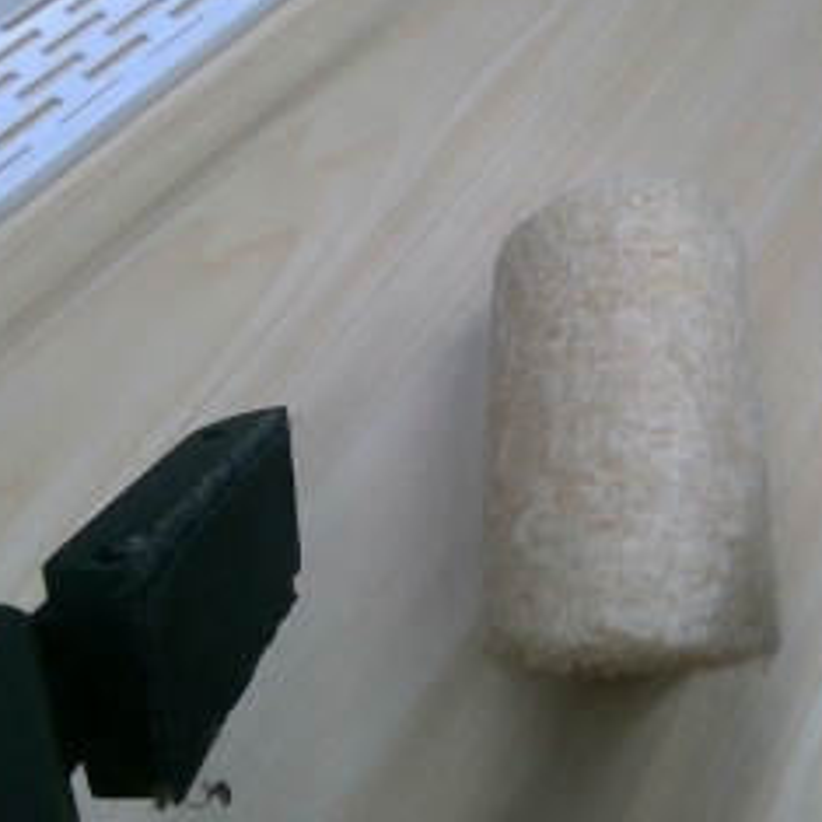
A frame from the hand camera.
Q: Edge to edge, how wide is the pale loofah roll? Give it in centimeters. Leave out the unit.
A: 4.4
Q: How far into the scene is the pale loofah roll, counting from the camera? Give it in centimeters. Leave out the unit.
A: 10.5
